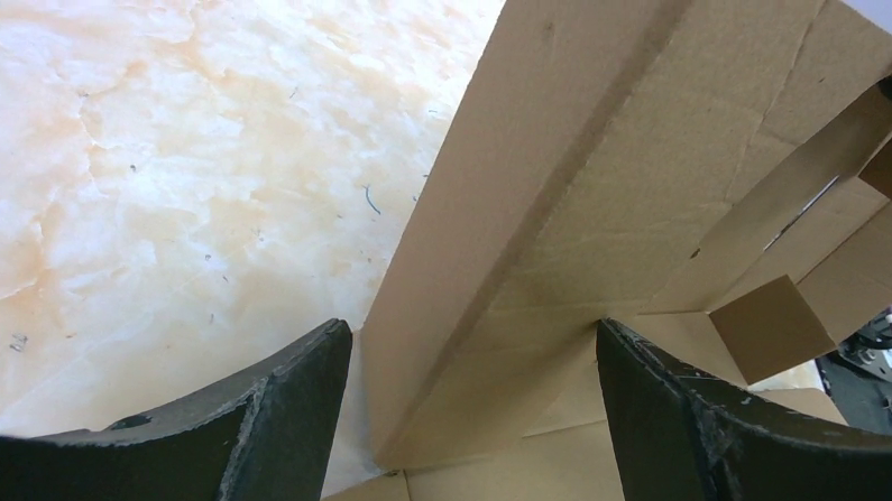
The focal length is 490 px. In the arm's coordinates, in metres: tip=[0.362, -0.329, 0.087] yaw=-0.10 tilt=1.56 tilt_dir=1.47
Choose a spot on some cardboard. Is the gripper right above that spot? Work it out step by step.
Cardboard: at (643, 101)
Going straight down, the gripper lands at: (471, 332)
Offset right in the picture ≈ 0.000 m
Offset up in the picture ≈ 0.000 m
Picture right, in the arm's axes = (cos(yaw), sin(yaw)) = (cos(-0.10), sin(-0.10)) = (0.995, -0.100)
Picture up, in the arm's axes = (-sin(yaw), cos(yaw)) = (0.100, 0.995)
Move = offset right · picture right + offset up · picture up = 0.000 · (0.995, -0.100) + 0.000 · (0.100, 0.995) = (0.000, 0.000) m
Target = tip + move = (0.362, -0.329) + (0.000, 0.000) = (0.362, -0.329) m
Distance to move = √(0.000² + 0.000²) = 0.000 m
Lined up (within 0.02 m)? 0.000 < 0.02, so yes
